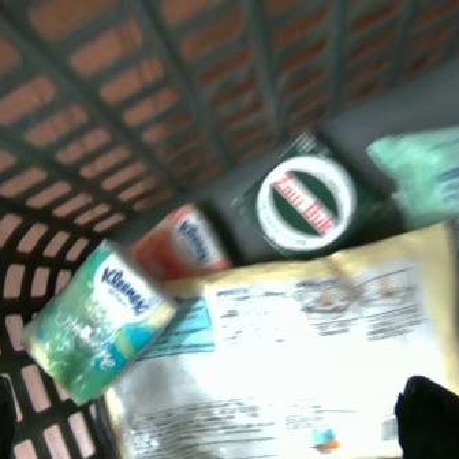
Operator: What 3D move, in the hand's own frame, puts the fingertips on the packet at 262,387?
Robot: Right 35 mm, down 107 mm and forward 117 mm.
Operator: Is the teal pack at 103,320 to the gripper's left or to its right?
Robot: Left.
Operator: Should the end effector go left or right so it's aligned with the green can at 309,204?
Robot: Right.
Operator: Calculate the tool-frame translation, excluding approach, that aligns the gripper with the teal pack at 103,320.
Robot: Left 50 mm and down 62 mm.
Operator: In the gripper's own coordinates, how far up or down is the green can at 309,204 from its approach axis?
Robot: Down 22 mm.
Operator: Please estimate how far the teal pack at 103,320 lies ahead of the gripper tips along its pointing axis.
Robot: 116 mm.
